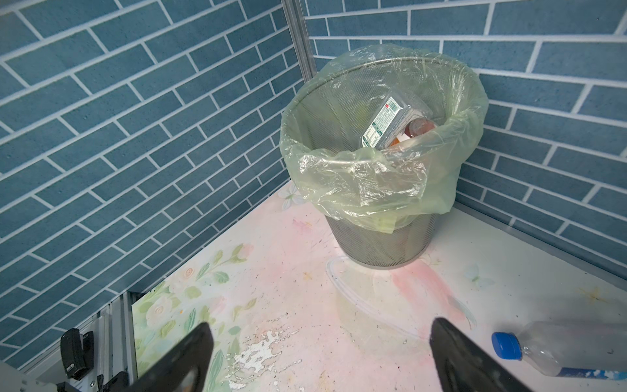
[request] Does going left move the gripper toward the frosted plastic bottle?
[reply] No.
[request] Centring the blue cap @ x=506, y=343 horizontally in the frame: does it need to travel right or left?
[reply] Left.
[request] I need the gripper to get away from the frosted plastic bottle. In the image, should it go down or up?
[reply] Up.
